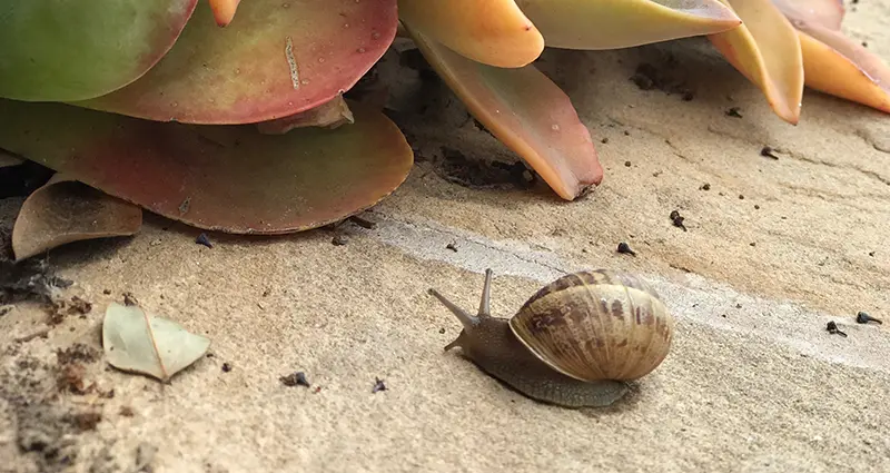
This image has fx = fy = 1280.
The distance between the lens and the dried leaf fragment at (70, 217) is 27.9cm.
